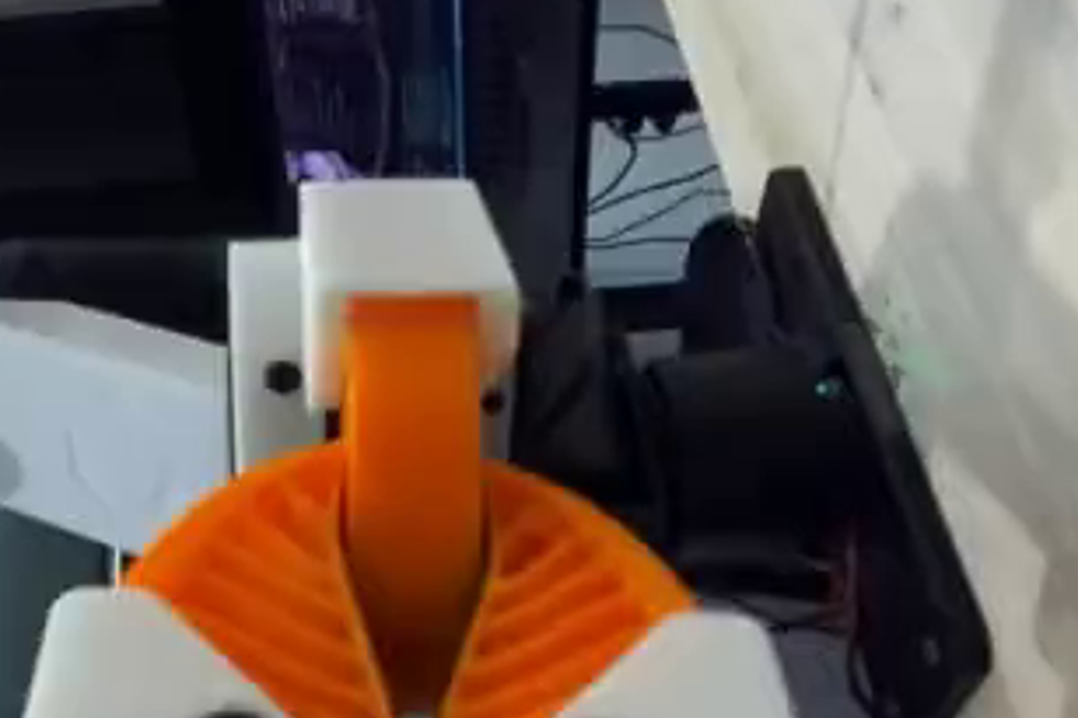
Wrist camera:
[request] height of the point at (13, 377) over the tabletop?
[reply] about 0.252 meters
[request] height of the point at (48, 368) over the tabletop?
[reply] about 0.242 meters
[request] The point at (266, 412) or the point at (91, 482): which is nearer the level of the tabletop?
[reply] the point at (266, 412)
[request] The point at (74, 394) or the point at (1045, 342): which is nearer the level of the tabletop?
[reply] the point at (1045, 342)
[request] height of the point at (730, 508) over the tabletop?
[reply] about 0.054 meters
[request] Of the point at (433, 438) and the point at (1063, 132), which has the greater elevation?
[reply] the point at (433, 438)
